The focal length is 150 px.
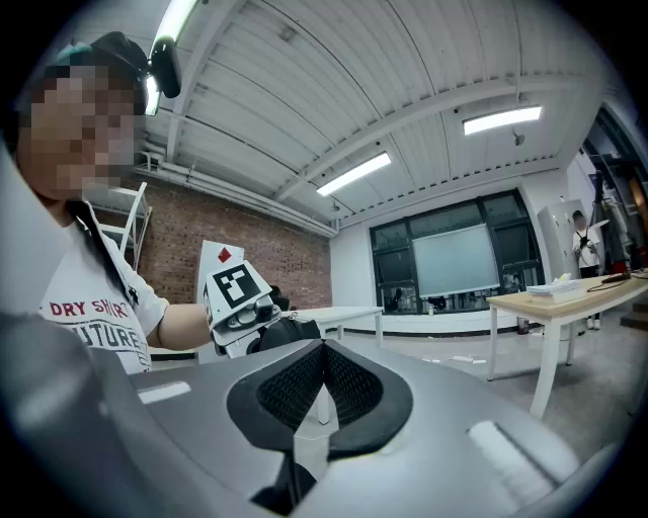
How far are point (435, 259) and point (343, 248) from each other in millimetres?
2256

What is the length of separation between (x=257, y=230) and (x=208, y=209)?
3.128 ft

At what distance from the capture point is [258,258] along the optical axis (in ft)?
8.90

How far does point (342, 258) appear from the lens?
4.10 metres

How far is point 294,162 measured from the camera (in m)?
2.16

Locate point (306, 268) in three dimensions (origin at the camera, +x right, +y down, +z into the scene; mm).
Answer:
(-439, 201, 3600)

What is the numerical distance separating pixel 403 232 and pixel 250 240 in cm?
329.9

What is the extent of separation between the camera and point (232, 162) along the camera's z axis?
6.420 feet

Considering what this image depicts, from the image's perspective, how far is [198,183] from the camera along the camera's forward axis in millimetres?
1760

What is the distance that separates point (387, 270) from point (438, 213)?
1747 mm

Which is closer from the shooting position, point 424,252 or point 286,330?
point 286,330

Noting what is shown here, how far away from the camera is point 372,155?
2.03 meters

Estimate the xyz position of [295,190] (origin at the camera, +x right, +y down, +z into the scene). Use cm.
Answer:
(-53.4, -125.4, 259.4)

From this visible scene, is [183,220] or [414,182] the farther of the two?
[414,182]

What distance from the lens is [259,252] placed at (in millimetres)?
2749

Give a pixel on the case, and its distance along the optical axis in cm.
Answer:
[288, 333], 13.7 cm

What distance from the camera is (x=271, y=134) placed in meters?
1.63

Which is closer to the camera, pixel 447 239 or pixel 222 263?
pixel 222 263
